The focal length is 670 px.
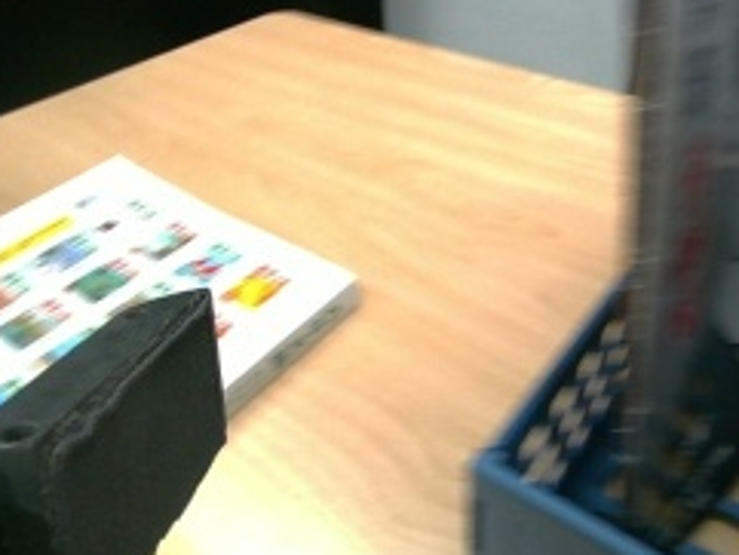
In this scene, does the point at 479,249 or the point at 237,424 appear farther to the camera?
the point at 479,249

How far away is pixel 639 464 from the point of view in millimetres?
166

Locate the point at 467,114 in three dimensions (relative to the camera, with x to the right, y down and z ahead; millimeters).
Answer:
(72, -117, 475)

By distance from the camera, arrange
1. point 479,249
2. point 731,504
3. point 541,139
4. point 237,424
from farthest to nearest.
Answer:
point 541,139 > point 479,249 > point 237,424 > point 731,504

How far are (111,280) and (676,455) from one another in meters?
0.26

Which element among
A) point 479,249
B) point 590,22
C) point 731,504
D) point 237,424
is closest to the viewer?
point 731,504

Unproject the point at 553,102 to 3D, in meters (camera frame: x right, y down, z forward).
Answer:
(0.136, -0.129, 0.479)

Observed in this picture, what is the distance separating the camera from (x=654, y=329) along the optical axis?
14.5 centimetres

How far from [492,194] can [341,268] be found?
10.6 centimetres

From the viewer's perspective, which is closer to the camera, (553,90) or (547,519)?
(547,519)

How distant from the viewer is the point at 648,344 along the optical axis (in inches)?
5.70

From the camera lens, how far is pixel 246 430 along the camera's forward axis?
27.8cm

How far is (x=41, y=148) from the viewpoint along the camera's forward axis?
485 millimetres

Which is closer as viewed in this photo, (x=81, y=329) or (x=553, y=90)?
(x=81, y=329)

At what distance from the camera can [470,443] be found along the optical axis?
0.26 m

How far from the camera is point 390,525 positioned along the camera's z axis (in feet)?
0.78

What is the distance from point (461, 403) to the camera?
27.7cm

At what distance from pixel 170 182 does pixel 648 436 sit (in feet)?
1.14

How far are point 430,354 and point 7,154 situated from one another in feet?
1.13

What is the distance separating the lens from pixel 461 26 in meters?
1.71

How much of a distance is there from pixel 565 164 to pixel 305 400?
0.23 metres

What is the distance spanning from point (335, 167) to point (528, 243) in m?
0.14

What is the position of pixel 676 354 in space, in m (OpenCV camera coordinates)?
(0.080, 0.020, 0.166)
